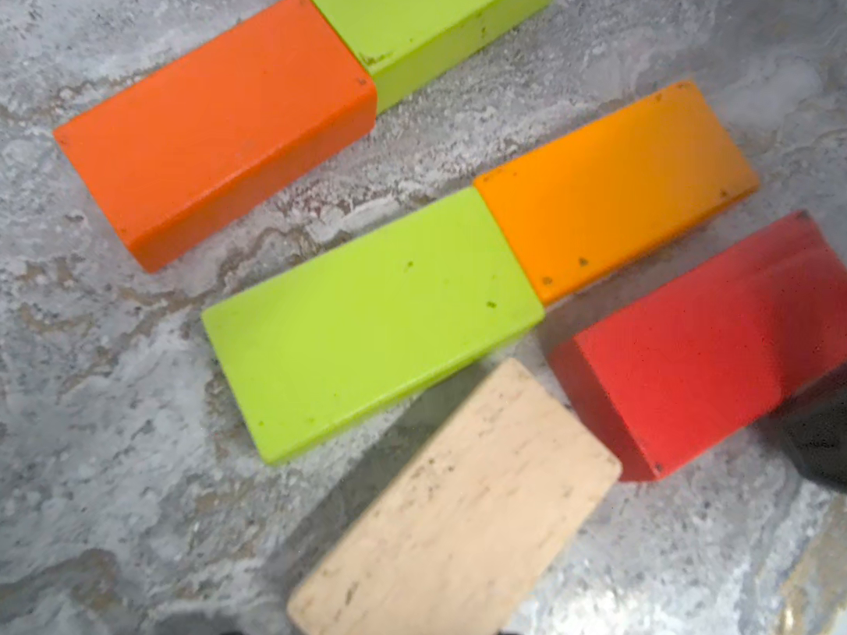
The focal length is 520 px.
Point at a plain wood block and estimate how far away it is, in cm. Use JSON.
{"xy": [453, 545], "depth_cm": 8.4}
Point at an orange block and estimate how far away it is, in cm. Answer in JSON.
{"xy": [219, 128], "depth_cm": 9.6}
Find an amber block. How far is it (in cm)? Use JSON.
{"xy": [617, 186], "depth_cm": 10.0}
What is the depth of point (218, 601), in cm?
9.1
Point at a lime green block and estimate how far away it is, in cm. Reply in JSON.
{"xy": [367, 315], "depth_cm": 9.1}
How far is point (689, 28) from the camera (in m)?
0.120
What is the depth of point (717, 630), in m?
0.096
